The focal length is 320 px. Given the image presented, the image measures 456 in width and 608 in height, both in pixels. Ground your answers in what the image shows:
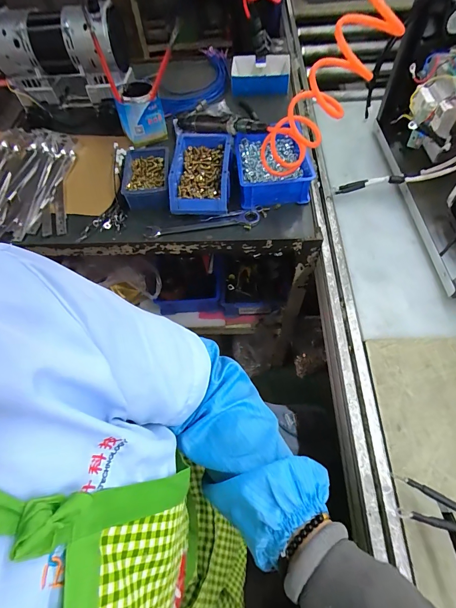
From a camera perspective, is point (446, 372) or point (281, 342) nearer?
point (446, 372)

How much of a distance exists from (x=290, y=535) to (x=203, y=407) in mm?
131

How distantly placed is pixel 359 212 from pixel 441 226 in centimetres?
16.1

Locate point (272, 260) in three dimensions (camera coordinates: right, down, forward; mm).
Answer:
(144, -141, 1035)

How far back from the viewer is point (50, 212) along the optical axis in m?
0.69

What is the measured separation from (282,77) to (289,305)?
61.4cm

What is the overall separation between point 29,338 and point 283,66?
100.6 cm

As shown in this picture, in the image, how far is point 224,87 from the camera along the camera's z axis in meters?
0.93

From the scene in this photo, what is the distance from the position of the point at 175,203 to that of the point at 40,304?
0.50 m

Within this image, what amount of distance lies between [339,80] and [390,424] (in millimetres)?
1118

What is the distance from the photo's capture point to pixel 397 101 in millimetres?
698

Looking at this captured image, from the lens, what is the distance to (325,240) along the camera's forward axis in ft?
1.99

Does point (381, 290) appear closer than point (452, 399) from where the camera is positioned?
No

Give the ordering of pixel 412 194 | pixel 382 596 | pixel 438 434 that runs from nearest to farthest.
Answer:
1. pixel 382 596
2. pixel 438 434
3. pixel 412 194

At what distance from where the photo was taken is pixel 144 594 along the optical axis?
0.718 ft

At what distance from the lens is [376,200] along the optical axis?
0.65m

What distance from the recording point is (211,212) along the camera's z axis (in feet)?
2.09

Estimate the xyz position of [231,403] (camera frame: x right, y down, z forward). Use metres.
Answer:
(0.004, 0.104, 0.329)

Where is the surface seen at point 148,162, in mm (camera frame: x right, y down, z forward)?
(-179, -315, 708)

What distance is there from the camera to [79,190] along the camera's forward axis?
3.151 ft

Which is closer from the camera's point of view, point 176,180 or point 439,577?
point 439,577

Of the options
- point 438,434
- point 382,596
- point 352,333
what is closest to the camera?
point 382,596

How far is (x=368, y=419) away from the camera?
45.9 cm
